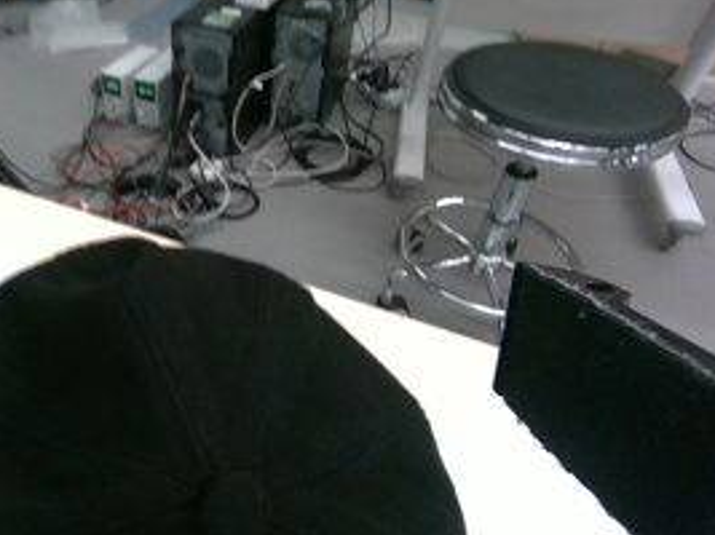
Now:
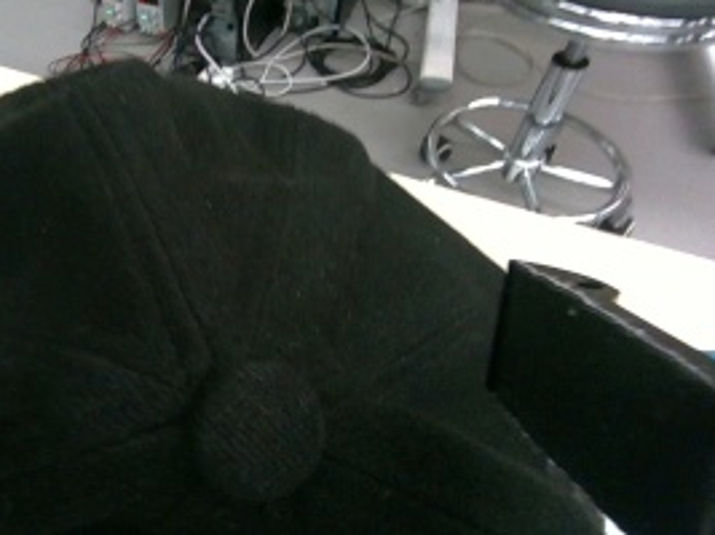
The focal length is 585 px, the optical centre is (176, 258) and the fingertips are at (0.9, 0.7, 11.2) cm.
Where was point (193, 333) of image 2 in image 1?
[200, 453]
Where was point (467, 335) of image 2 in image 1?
[377, 446]
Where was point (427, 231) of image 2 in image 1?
[357, 369]
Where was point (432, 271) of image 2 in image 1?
[357, 400]
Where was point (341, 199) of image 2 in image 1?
[296, 348]
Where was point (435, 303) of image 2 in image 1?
[357, 423]
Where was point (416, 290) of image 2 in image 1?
[345, 413]
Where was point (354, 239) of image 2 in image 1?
[304, 379]
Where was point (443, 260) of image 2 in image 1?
[365, 391]
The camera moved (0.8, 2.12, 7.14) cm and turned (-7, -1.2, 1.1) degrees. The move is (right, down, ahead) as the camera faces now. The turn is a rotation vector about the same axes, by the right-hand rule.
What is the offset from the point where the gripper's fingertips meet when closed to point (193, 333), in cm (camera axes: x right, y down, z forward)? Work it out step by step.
Match in image 1: (200, 453)
Lens distortion: small
Without the rotation = (200, 453) rotated by (7, 1.2, -1.1) degrees = (214, 376)
Shift in y = 376 - 333 = 43 px
Pixels from centre = 376 - 258 = 118 px
Depth = (focal length * move down - pixels from centre * move ahead) / shift = (585 * 2.12 - 118 * 7.14) / 43 = (1240.2 - 842.52) / 43 = 397.68 / 43 = 9.2 cm
Right of the camera = (x - centre x) * depth / focal length = (193 - 176) * 9.2 / 585 = 0.3 cm
Down from the camera = (y - centre y) * depth / focal length = (333 - 258) * 9.2 / 585 = 1.2 cm
From the fingertips = (right, down, depth) - fingertips = (0.3, 1.2, 9.2) - (0.9, 0.7, 11.2) = (-0.6, 0.5, -2.0) cm
Is that point where the fingertips would close? yes
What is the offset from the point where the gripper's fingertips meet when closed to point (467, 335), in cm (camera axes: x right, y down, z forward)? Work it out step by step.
Match in image 1: (377, 446)
Lens distortion: small
Without the rotation = (377, 446) rotated by (7, 1.2, -1.1) degrees = (387, 367)
Shift in x = 387 - 467 = -80 px
Pixels from centre = 387 - 176 = 211 px
Depth = (focal length * move right - pixels from centre * move ahead) / shift = (585 * 0.8 - 211 * 7.14) / (-80) = (468 - 1506.54) / (-80) = -1038.54 / (-80) = 13.0 cm
Right of the camera = (x - centre x) * depth / focal length = (467 - 176) * 13.0 / 585 = 6.5 cm
Down from the camera = (y - centre y) * depth / focal length = (335 - 258) * 13.0 / 585 = 1.7 cm
From the fingertips = (right, down, depth) - fingertips = (6.5, 1.7, 13.0) - (0.9, 0.7, 11.2) = (5.6, 1.0, 1.8) cm
Is that point where the fingertips would close? no
